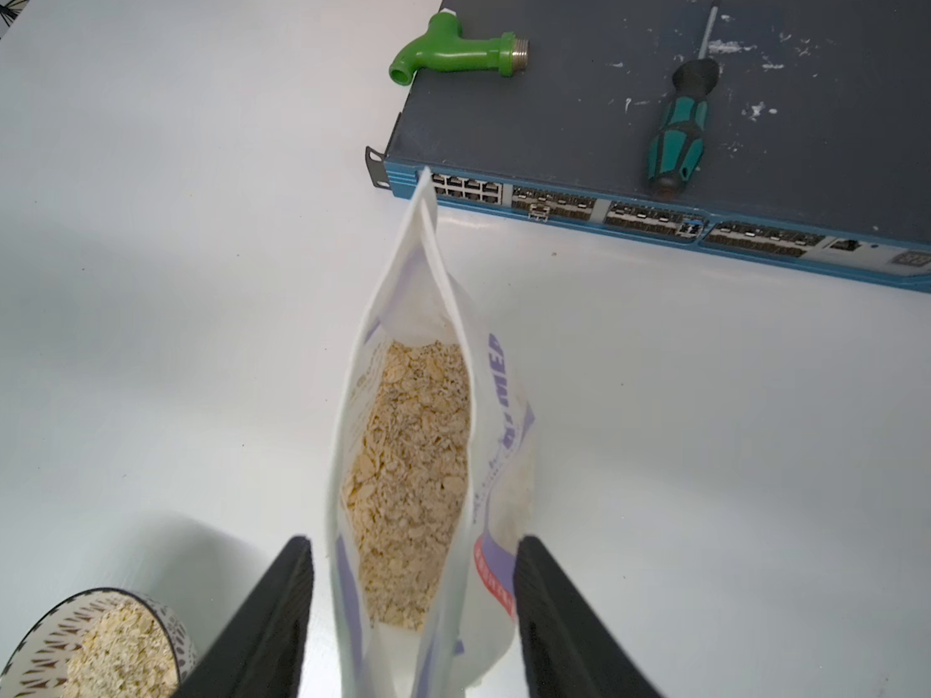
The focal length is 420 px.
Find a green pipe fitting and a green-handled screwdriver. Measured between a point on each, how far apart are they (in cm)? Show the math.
Green pipe fitting: at (440, 50), depth: about 32.7 cm
Green-handled screwdriver: at (677, 147), depth: about 25.5 cm
Gap across the image: about 16.9 cm
Depth gap = 32.7 - 25.5 = 7.2 cm
Straight-line distance = sqrt(gap across the image^2 + depth gap^2) = sqrt(16.9^2 + 7.2^2) = 18.4 cm
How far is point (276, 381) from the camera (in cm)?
32.5
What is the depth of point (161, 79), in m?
0.468
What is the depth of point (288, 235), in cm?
36.9
